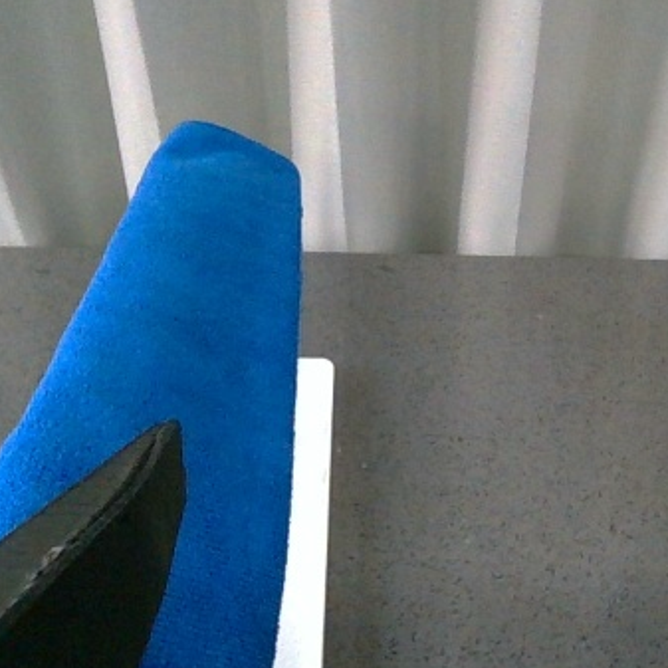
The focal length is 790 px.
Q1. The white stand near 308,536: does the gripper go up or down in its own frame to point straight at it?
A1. down

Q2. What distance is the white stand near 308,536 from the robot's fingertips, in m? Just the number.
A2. 0.351

